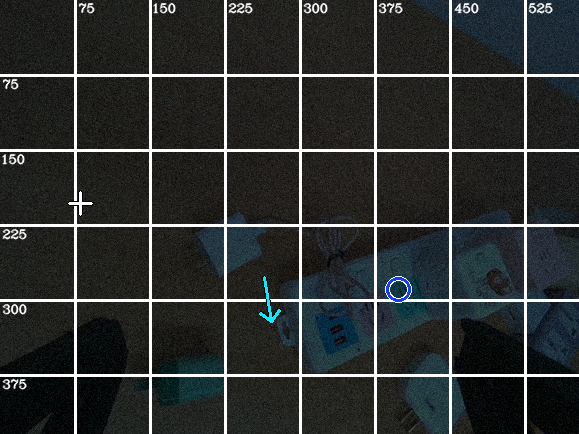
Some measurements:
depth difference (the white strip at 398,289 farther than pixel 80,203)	2 inches
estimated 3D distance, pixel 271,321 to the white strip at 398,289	5 inches
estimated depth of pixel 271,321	12 inches
